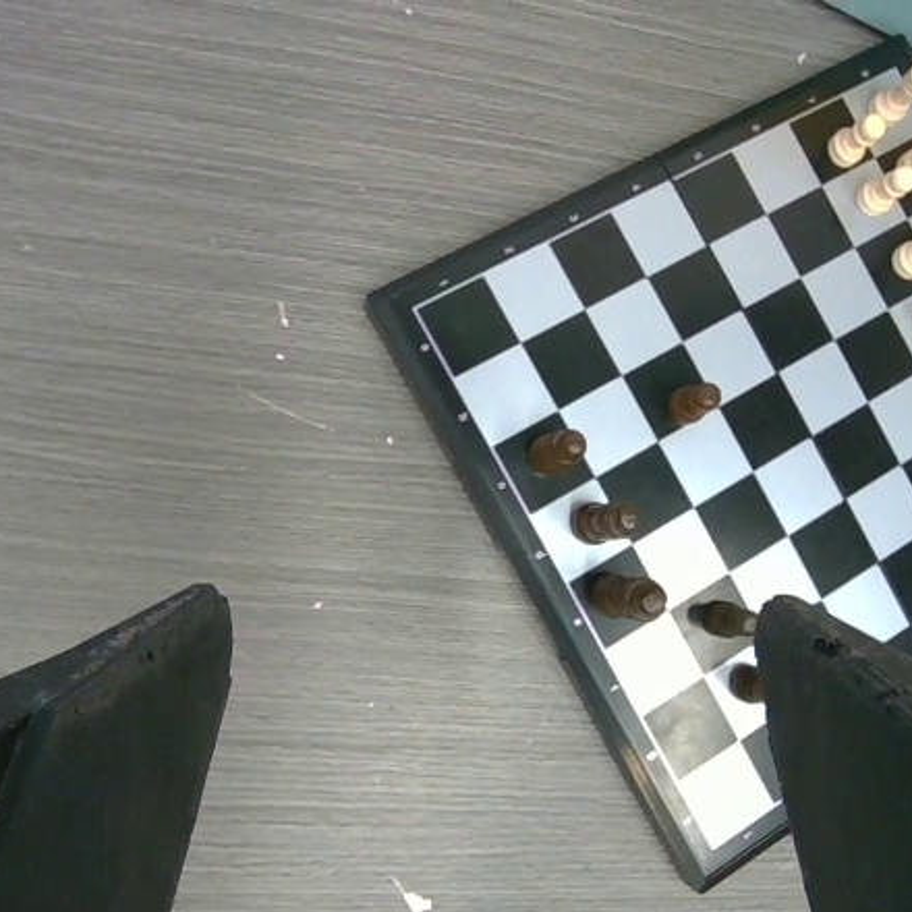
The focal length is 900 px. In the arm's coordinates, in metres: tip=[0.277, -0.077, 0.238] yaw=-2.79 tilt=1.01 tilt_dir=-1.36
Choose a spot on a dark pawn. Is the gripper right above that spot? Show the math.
Dark pawn: pixel (624, 595)
Spot straight below the gripper: (381, 609)
Error right in the image ≈ 0.083 m
Error up in the image ≈ 0.006 m
Image right, in the arm's axes = (cos(yaw), sin(yaw)) = (cos(-2.79), sin(-2.79)) = (-0.939, -0.344)
Image up, in the arm's axes = (-sin(yaw), cos(yaw)) = (0.344, -0.939)
Move = error right × image right + error up × image up = 0.083 × (-0.939, -0.344) + 0.006 × (0.344, -0.939) = (-0.076, -0.034) m
Target = tip + move = (0.277, -0.077) + (-0.076, -0.034) = (0.201, -0.111) m
Distance to move = √((-0.076)² + (-0.034)²) = 0.083 m
Lined up (within 0.02 m)? 0.083 ≥ 0.02, so no
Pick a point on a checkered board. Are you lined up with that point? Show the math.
Checkered board: pixel (697, 274)
Spot straight below the gripper: (381, 609)
Error right in the image ≈ 0.130 m
Error up in the image ≈ 0.143 m
Image right, in the arm's axes = (cos(yaw), sin(yaw)) = (cos(-2.79), sin(-2.79)) = (-0.939, -0.344)
Image up, in the arm's axes = (-sin(yaw), cos(yaw)) = (0.344, -0.939)
Move = error right × image right + error up × image up = 0.130 × (-0.939, -0.344) + 0.143 × (0.344, -0.939) = (-0.073, -0.179) m
Target = tip + move = (0.277, -0.077) + (-0.073, -0.179) = (0.204, -0.256) m
Distance to move = √((-0.073)² + (-0.179)²) = 0.193 m
Lined up (within 0.02 m)? 0.193 ≥ 0.02, so no
